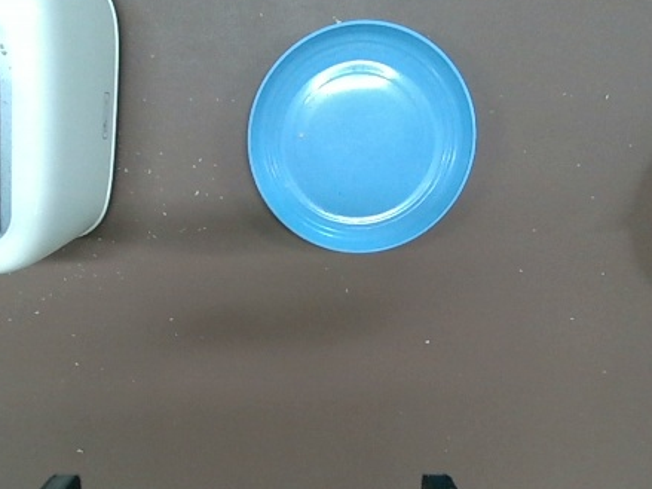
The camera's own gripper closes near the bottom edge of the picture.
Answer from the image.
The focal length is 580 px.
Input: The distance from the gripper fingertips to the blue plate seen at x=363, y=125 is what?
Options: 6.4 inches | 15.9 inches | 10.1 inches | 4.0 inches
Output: 15.9 inches
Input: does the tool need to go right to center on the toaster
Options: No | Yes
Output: No
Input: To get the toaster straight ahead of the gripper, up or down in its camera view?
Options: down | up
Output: up
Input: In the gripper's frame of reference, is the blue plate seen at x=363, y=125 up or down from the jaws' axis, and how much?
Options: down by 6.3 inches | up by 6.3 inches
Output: up by 6.3 inches
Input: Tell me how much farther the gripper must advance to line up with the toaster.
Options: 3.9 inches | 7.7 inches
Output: 7.7 inches
